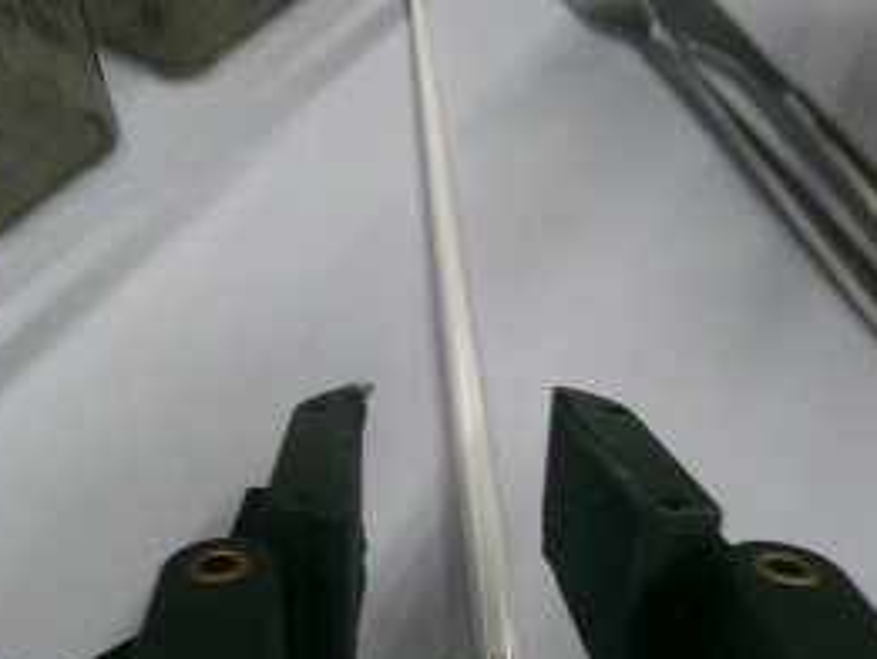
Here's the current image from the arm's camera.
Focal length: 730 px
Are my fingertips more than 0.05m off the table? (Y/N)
N.
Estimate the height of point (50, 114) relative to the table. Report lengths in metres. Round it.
Its height is 0.02m.
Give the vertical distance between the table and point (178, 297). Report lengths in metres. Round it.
It's 0.00m up.
